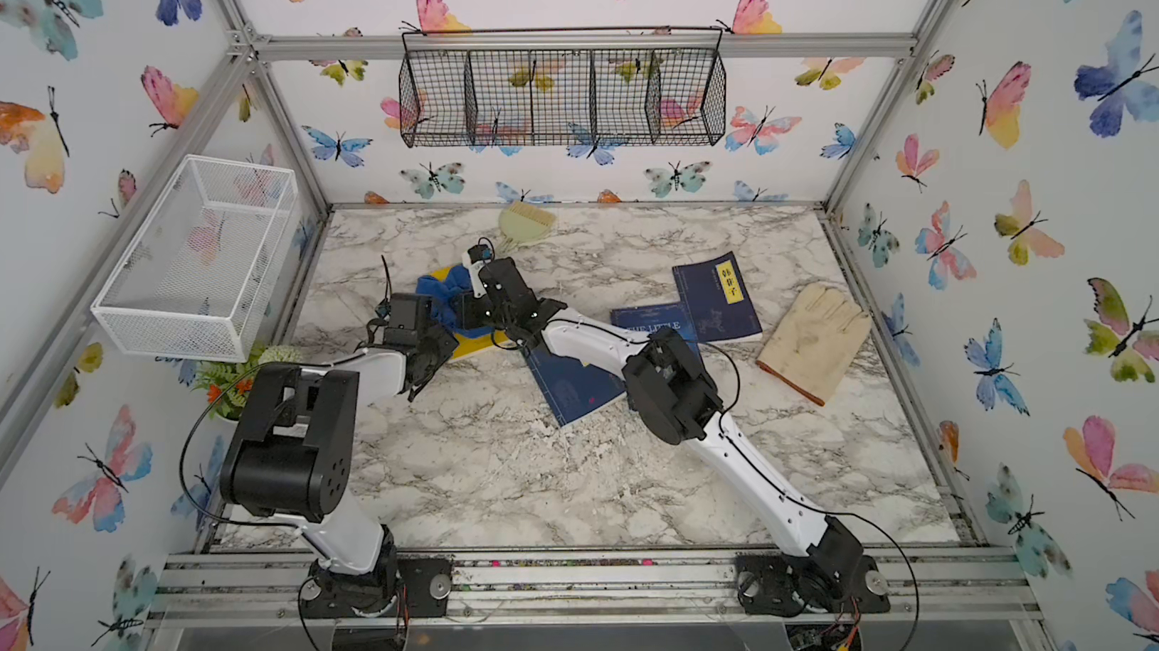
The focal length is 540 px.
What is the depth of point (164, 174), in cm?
72.4
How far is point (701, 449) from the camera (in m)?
0.68
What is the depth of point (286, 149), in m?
1.10
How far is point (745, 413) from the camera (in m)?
0.92
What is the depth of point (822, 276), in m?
1.11
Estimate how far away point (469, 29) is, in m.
0.95
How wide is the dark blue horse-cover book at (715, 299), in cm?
12.7
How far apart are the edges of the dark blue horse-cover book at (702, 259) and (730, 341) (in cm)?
18.8
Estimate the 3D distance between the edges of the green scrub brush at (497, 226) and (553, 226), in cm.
12.6
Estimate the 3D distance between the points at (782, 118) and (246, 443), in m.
1.07
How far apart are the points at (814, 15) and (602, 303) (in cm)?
63.8
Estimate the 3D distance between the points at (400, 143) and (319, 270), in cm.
38.0
